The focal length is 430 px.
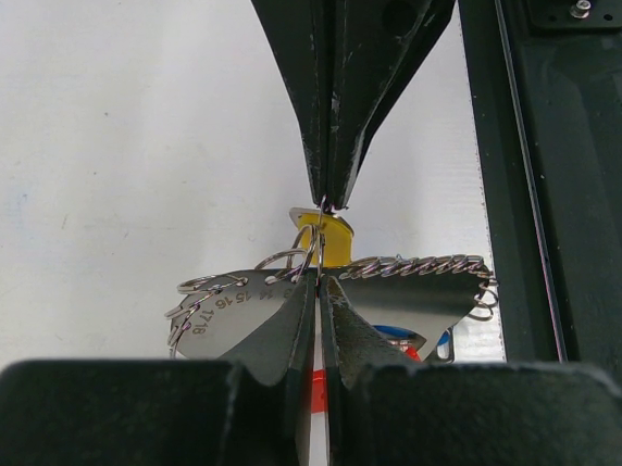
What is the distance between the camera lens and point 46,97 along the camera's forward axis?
1.034 feet

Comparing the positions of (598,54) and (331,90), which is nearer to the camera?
(331,90)

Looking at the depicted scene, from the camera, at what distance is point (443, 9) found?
132mm

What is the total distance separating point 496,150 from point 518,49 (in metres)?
0.089

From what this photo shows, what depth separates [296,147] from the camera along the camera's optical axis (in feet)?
0.939

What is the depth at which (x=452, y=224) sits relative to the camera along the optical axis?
258 mm

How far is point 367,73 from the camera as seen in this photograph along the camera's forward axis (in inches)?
4.28

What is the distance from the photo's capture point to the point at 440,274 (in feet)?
0.616

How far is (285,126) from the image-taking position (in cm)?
29.3

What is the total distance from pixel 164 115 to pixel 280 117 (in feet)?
0.268

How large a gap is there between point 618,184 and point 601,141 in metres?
0.032

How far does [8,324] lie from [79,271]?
0.157ft

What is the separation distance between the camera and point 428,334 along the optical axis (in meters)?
0.200

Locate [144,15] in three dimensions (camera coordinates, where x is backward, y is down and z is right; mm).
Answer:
(-343, -174, -133)

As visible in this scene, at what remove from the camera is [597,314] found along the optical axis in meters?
0.230

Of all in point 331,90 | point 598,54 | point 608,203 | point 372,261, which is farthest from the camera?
point 598,54

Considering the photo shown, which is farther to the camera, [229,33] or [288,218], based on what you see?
[229,33]

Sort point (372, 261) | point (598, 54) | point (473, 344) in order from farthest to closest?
1. point (598, 54)
2. point (473, 344)
3. point (372, 261)

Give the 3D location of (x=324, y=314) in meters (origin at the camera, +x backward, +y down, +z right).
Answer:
(-0.109, 0.021, 0.004)

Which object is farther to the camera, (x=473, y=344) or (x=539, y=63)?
(x=539, y=63)

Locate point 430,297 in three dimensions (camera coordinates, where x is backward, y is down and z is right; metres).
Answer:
(-0.189, 0.029, 0.053)

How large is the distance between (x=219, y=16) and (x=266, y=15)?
0.880ft

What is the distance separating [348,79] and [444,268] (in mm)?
107
